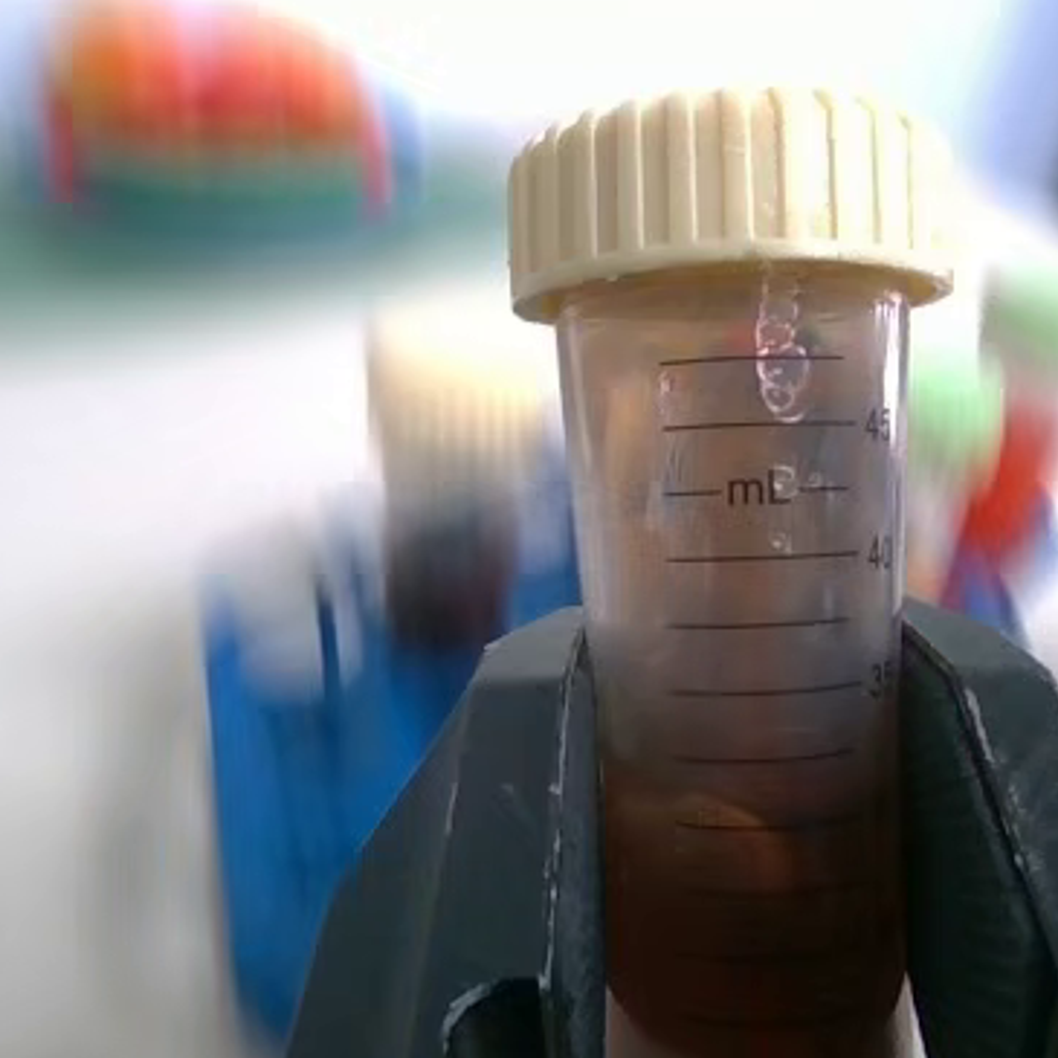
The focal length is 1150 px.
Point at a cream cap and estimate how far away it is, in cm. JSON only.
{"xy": [734, 172], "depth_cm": 7.3}
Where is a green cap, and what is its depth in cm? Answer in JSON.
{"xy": [1050, 323], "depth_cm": 28.0}
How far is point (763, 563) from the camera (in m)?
0.078
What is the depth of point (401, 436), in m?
0.215
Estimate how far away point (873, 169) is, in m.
0.076
